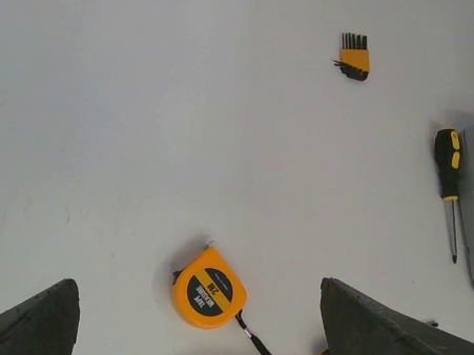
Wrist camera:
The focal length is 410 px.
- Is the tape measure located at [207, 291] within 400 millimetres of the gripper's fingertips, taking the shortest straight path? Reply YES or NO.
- YES
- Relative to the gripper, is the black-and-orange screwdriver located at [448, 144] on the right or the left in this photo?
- right
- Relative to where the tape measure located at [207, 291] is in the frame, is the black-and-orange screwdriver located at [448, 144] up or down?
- up
